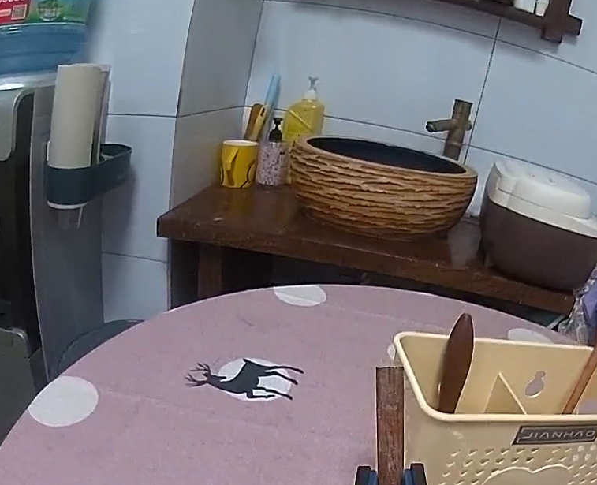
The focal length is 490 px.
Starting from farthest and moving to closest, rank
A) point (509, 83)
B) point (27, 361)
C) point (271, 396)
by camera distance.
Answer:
point (509, 83) > point (27, 361) > point (271, 396)

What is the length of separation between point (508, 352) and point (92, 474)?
30.7 cm

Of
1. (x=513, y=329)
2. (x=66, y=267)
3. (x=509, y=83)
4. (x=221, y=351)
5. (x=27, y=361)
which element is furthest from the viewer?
(x=509, y=83)

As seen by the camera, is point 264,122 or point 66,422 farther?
point 264,122

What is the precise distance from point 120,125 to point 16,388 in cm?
53.9

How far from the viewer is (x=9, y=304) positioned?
76.9cm

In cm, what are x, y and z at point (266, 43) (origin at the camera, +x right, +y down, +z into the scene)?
(-10.0, -52.7, 120.4)

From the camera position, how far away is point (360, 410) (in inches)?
16.44

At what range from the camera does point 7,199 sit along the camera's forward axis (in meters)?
0.692

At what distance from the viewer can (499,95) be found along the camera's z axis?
1.124 metres

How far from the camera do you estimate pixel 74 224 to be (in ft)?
2.605

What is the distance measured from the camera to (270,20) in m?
1.185

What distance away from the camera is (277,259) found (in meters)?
1.008

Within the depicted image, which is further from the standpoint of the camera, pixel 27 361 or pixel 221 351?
pixel 27 361

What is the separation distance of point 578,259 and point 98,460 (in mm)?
779

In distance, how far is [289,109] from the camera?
1182 mm

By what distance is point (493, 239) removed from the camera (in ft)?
2.657

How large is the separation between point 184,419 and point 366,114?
38.98 inches

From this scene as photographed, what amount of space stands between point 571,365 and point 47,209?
807 mm

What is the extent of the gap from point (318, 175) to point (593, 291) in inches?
21.94

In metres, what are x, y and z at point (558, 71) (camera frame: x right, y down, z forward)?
(0.630, -0.479, 1.068)

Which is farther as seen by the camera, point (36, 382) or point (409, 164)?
point (409, 164)

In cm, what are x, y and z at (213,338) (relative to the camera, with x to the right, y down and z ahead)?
(-9.3, 10.0, 50.8)
